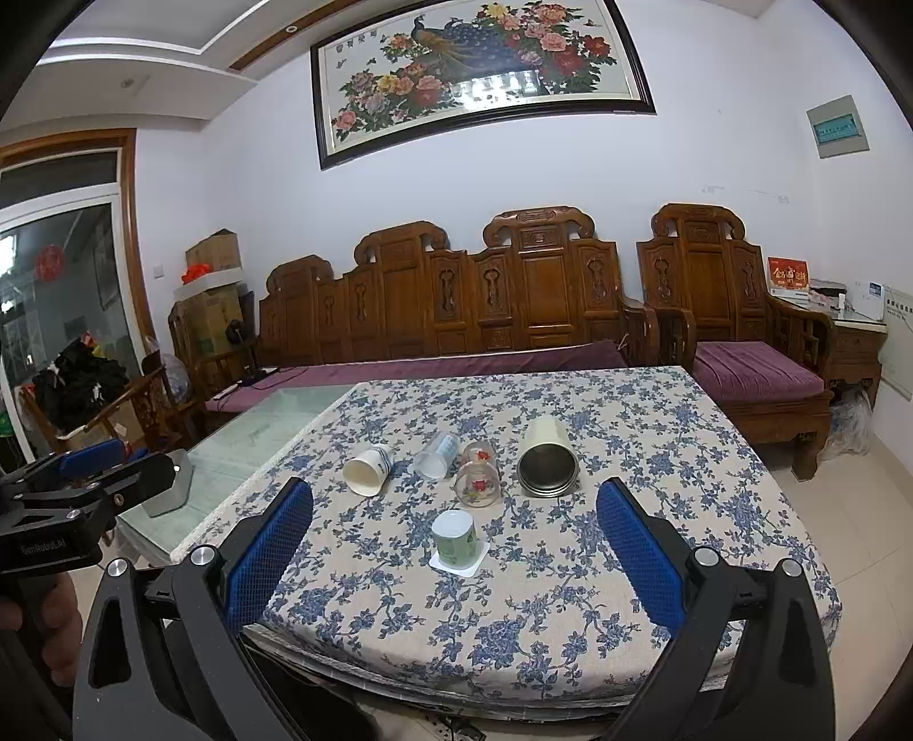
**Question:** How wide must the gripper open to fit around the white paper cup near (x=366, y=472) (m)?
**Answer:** approximately 0.065m

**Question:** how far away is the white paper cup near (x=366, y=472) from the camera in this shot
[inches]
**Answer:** approximately 21.5in

